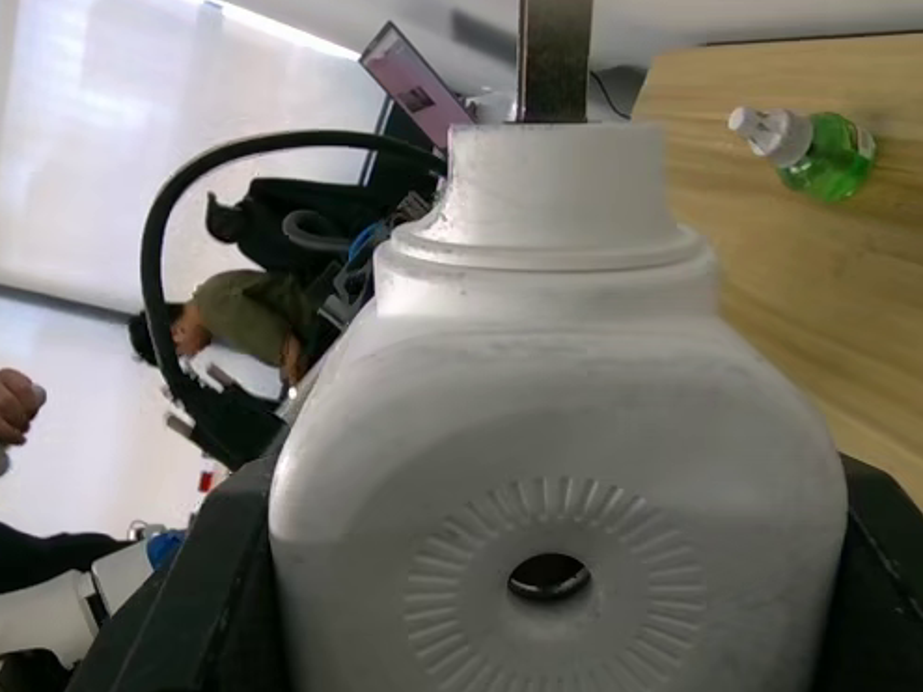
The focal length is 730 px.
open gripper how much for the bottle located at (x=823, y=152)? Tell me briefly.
The bottle located at (x=823, y=152) has a width of 3.7 cm.
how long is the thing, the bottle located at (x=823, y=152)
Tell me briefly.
Along its longest axis, the bottle located at (x=823, y=152) measures 8.0 cm.
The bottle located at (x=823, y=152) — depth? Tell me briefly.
Along the camera's viewing axis, the bottle located at (x=823, y=152) is 38.8 cm out.
